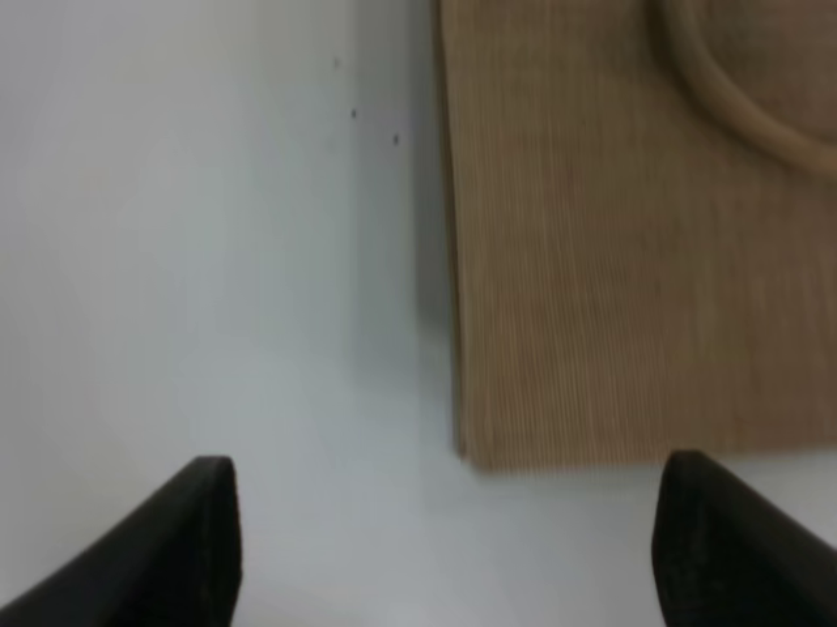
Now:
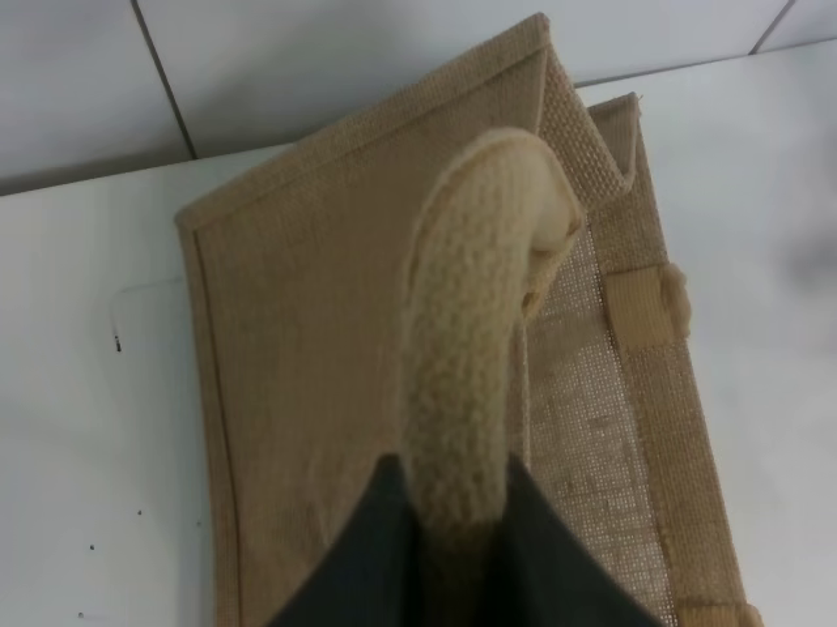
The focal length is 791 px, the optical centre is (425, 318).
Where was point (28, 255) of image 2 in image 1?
out of view
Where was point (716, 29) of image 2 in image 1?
out of view
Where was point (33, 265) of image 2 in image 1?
out of view
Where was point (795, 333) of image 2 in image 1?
out of view
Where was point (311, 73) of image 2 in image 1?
out of view
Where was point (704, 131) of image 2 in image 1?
out of view
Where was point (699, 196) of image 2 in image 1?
out of view
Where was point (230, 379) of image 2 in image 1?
out of view
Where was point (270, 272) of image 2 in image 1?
out of view
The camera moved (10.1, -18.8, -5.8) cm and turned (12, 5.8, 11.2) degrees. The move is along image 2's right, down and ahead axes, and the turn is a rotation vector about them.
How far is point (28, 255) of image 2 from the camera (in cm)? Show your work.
Match in image 1: out of view, so can't triangulate
Depth ≈ 48.3 cm
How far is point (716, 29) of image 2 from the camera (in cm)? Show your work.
Match in image 1: out of view, so can't triangulate
Depth ≈ 51.8 cm
